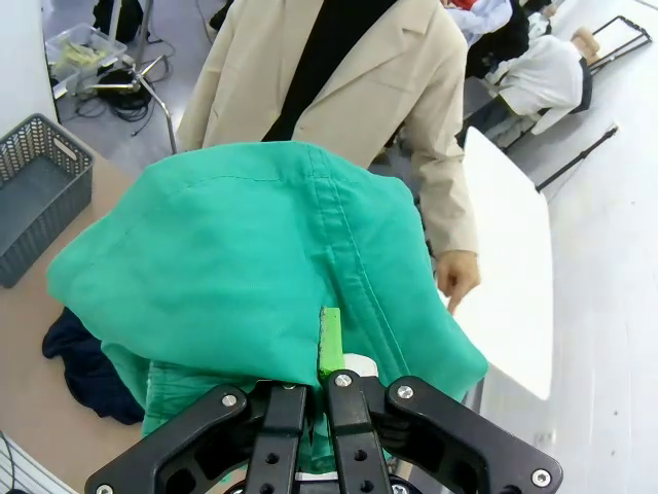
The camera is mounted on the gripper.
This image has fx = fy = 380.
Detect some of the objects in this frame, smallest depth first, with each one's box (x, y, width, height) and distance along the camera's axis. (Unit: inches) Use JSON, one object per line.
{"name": "navy blue cloth", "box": [42, 308, 102, 117], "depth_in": 19.7}
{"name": "dark gray plastic basket", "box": [0, 114, 93, 174], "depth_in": 25.5}
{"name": "white table", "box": [455, 129, 98, 270], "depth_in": 44.9}
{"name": "clear plastic bin", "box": [45, 24, 81, 67], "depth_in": 73.9}

